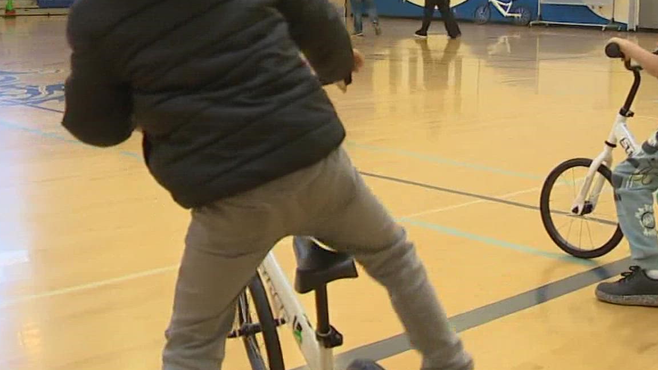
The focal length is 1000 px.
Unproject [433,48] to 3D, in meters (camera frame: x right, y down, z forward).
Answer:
(1.55, -2.03, 14.64)

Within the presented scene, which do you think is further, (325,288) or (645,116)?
(645,116)

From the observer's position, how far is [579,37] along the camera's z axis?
17387mm

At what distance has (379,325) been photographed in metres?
3.40

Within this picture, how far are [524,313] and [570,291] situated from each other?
333 mm

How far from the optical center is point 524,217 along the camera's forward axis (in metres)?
4.84

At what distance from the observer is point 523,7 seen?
67.4 feet

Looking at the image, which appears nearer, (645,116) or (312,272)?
(312,272)

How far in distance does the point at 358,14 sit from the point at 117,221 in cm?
1274

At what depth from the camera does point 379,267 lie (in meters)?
2.05

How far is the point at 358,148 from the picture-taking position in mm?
6608

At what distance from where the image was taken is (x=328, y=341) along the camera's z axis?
81.6 inches

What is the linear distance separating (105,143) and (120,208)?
10.3ft

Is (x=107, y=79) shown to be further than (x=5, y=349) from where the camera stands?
No

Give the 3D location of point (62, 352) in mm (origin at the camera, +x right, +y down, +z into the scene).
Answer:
(-832, 521, 3230)

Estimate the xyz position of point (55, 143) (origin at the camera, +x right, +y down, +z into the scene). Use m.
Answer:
(-1.81, -0.28, 6.77)

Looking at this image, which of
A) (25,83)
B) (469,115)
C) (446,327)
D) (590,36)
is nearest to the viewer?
(446,327)

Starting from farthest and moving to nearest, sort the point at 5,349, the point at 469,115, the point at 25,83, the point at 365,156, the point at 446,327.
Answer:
the point at 25,83, the point at 469,115, the point at 365,156, the point at 5,349, the point at 446,327

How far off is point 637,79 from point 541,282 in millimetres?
870

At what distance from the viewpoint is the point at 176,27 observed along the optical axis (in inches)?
69.1

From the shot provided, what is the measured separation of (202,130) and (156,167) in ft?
0.48

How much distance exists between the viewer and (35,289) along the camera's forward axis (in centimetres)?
383

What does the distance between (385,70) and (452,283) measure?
7628mm
